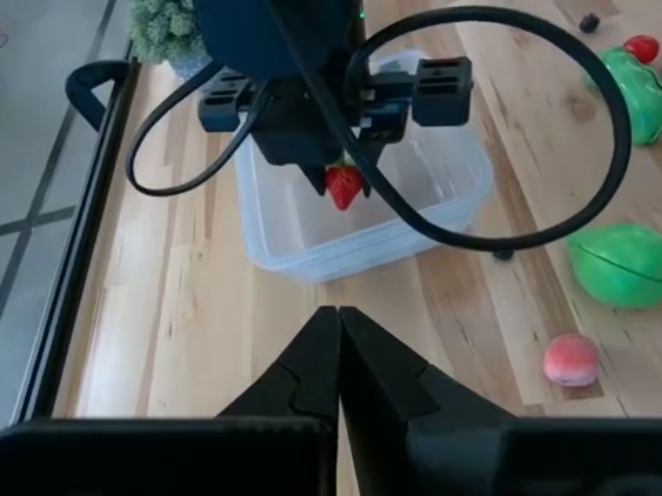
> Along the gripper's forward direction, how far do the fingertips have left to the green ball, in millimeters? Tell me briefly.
Around 130 mm forward.
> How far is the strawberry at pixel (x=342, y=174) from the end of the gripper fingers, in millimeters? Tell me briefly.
About 208 mm.
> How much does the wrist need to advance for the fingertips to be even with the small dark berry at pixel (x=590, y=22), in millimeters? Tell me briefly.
334 mm ahead.
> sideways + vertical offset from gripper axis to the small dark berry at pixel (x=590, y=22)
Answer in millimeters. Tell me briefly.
Go 238 mm right and 112 mm up.
